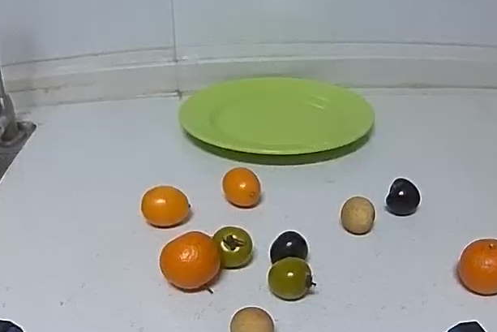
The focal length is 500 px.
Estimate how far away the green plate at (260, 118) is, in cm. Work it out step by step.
Physical size ~ 21.7 cm
Edge pixels: (179, 116), (373, 116)
Size in pixels = 373 - 179 = 194 px
Distance = focal length * physical size / size in pixels = 500 * 21.7 / 194 = 55.9 cm
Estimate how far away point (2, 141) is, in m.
0.589
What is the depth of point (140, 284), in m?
0.340
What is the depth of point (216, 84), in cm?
66.7
